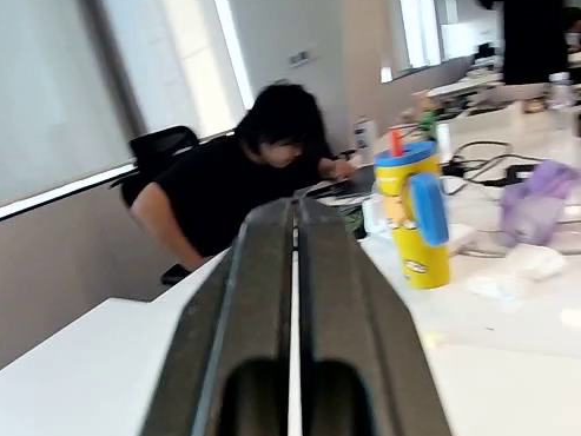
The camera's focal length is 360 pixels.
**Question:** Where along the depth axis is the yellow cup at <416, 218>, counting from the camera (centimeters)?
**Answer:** About 44.3 cm.

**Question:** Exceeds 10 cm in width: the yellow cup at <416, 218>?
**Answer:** No.

